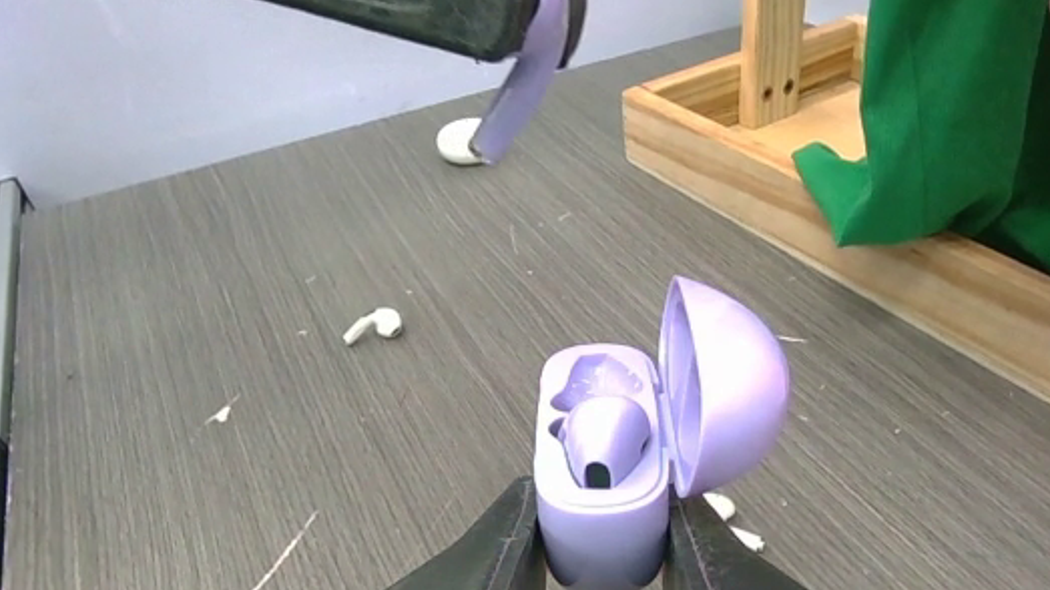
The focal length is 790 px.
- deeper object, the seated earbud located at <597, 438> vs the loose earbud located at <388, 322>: loose earbud
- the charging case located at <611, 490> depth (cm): 11.3
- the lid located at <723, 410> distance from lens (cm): 11.0
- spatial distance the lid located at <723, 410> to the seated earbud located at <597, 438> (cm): 1.9
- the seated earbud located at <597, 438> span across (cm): 1.3
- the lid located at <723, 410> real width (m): 0.020
